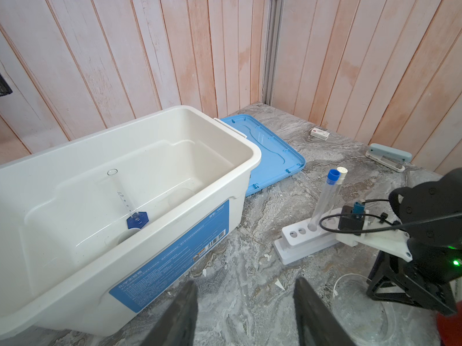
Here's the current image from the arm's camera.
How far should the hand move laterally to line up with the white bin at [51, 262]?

Left 27.6 cm

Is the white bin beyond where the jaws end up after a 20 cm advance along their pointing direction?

No

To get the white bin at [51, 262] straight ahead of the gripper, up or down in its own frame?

Down

